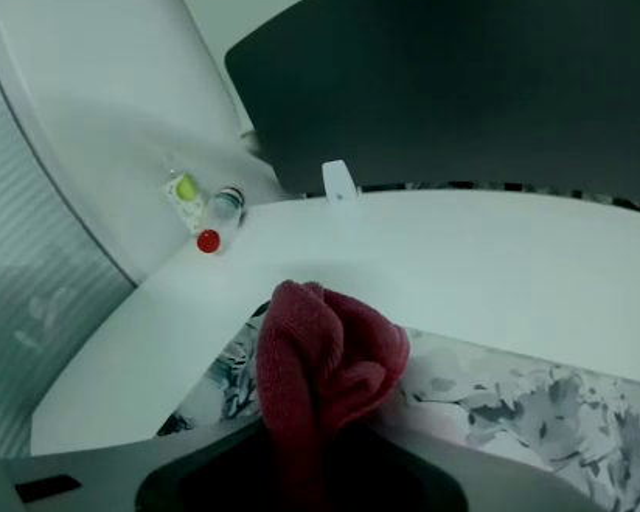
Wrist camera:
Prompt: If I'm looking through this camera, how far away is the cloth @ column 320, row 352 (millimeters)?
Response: 90

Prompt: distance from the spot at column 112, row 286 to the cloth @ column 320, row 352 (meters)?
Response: 0.502

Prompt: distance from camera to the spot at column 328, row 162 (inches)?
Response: 12.6

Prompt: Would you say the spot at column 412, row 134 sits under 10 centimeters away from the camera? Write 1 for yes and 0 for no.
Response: 0

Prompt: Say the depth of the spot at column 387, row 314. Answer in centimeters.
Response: 15.7

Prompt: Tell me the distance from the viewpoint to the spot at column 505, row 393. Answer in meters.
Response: 0.089

